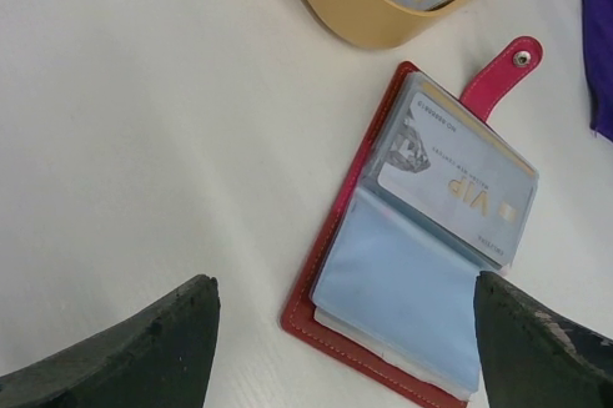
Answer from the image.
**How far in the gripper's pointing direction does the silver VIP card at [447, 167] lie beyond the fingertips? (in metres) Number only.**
0.108

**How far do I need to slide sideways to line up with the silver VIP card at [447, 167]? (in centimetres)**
right: 5.0

